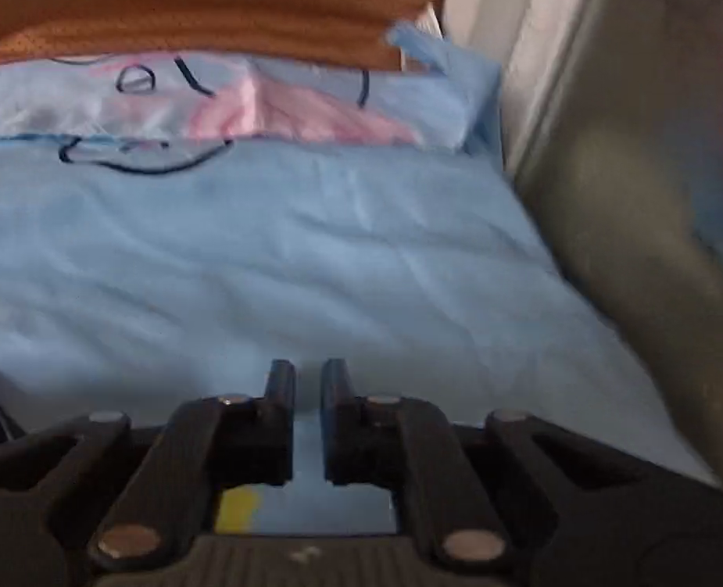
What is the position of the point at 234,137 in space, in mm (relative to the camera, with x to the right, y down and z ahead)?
(-55, -68, 241)

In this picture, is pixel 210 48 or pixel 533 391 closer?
pixel 533 391

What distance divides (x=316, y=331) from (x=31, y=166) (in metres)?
0.13

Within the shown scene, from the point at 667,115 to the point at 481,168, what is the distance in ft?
0.44

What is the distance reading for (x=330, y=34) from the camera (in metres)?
0.31

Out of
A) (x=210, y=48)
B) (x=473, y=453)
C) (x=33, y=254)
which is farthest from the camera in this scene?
(x=210, y=48)

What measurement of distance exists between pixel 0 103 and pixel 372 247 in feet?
0.60

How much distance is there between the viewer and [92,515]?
6.9cm

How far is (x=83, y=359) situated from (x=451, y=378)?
113mm

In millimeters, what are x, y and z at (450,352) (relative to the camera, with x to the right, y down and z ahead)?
(30, 20, 191)

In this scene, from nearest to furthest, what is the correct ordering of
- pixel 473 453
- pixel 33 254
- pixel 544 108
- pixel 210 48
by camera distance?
pixel 473 453 → pixel 33 254 → pixel 210 48 → pixel 544 108

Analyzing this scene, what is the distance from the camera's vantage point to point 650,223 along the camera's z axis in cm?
31.4

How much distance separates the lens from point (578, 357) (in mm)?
199

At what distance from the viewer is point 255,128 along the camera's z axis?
0.25m

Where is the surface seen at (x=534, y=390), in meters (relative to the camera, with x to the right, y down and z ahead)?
(0.057, 0.032, 0.185)

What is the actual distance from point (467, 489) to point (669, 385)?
0.957ft

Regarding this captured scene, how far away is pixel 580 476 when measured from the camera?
0.08 metres

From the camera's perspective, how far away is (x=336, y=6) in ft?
0.97

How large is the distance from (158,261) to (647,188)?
0.906ft

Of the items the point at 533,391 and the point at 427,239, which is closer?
the point at 533,391

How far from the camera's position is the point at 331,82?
29.9cm

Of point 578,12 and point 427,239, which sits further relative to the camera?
point 578,12

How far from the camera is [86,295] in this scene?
0.554 feet
